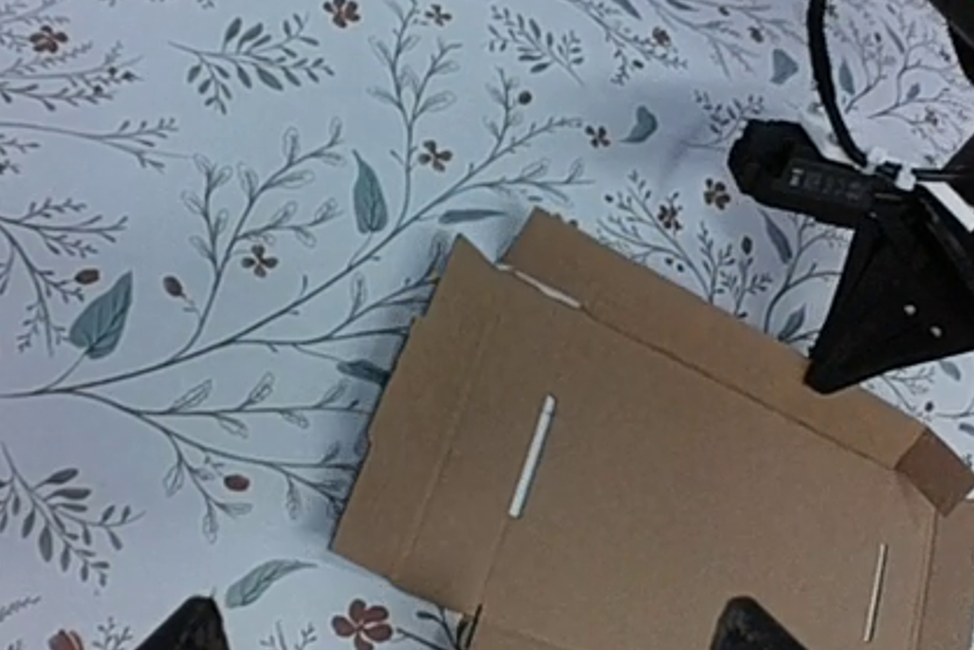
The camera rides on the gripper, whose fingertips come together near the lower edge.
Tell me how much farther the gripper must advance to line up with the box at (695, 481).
Roughly 17.4 centimeters
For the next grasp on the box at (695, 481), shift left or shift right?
Right
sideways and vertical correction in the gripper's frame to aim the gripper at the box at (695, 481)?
Right 9.2 centimeters; down 13.2 centimeters
